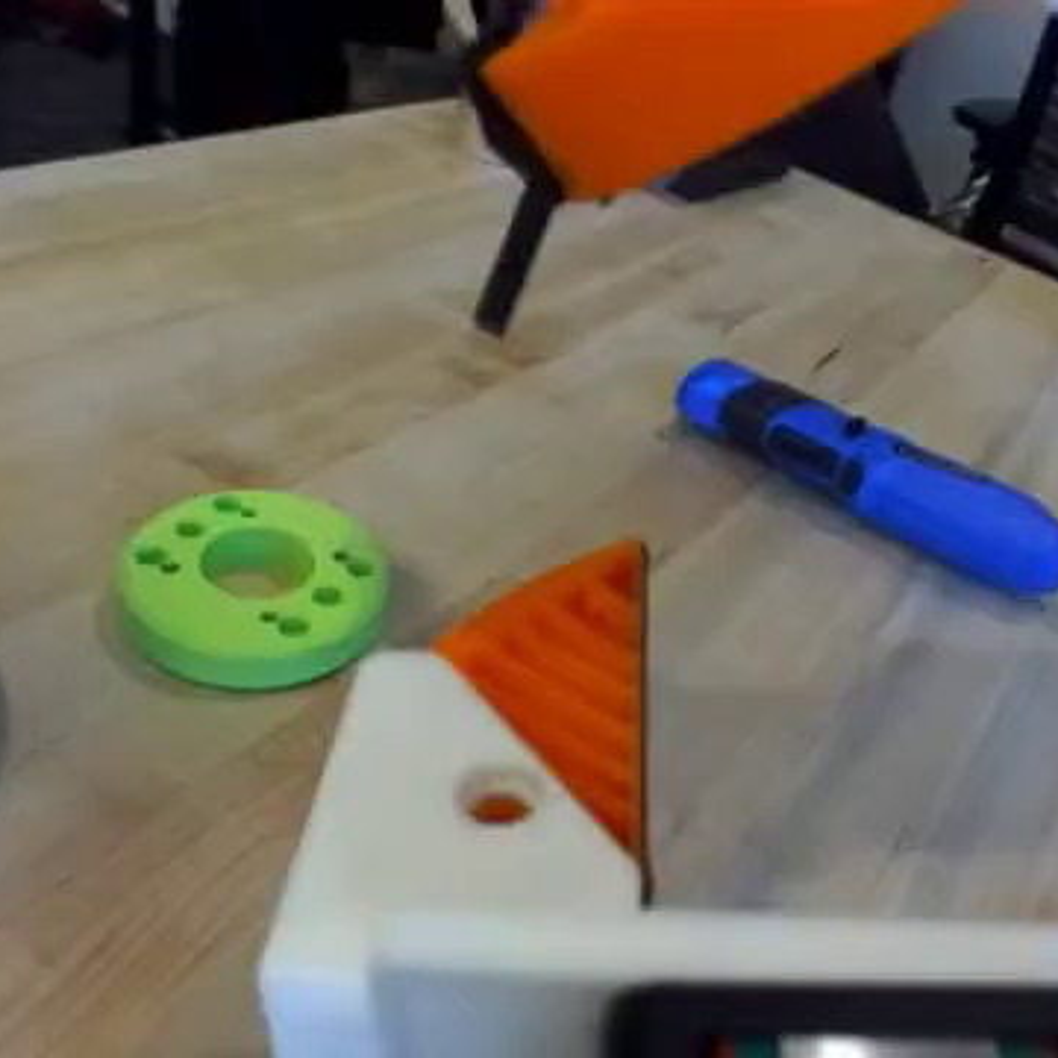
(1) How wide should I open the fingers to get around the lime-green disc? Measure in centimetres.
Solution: About 8.6 cm
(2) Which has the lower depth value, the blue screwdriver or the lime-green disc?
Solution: The lime-green disc
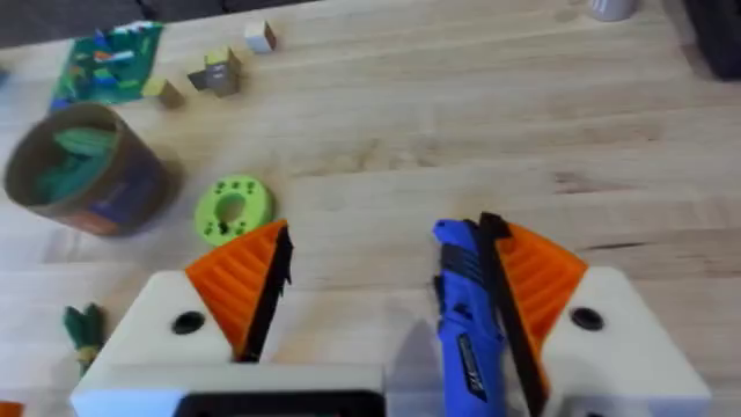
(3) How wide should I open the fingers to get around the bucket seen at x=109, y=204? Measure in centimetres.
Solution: About 16.1 cm
